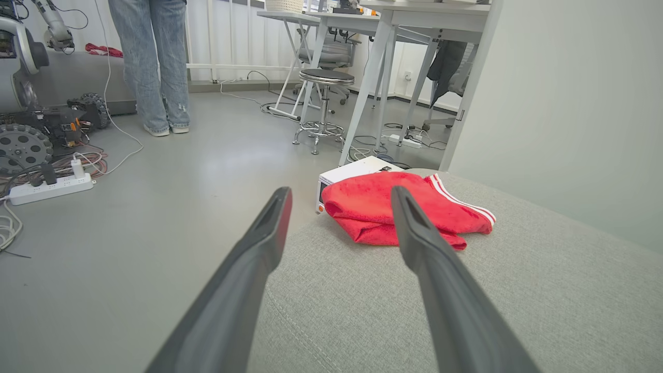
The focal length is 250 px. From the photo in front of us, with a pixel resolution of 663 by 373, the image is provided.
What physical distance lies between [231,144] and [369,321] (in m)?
1.518

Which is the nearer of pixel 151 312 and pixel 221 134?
pixel 151 312

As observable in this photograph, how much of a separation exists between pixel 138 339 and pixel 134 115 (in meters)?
1.754

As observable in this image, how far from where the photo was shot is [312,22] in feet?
5.835

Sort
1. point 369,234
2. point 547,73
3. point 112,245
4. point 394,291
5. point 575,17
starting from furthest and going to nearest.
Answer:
point 112,245
point 547,73
point 575,17
point 369,234
point 394,291

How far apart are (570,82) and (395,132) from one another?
4.727ft

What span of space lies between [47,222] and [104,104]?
0.908 meters

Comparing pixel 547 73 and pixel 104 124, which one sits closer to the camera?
pixel 547 73

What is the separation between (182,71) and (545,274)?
162.3cm

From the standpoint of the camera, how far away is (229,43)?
2534mm

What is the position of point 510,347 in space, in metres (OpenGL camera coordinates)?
(0.037, -0.034, -0.049)

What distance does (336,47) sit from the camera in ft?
7.891

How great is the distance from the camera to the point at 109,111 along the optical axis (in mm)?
1572

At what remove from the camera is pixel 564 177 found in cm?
62.9

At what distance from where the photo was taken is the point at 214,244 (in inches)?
32.82

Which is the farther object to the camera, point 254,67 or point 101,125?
point 254,67

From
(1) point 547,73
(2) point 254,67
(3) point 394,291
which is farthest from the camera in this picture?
(2) point 254,67

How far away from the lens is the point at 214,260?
770 millimetres

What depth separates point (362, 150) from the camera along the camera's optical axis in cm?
160.7

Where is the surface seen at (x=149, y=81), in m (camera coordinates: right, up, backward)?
(-0.896, 0.484, -1.229)

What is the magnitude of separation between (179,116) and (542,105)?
5.402 ft

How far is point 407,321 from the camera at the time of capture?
253mm

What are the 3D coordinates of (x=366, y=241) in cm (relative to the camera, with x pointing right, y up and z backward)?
(4.8, -8.2, -32.7)
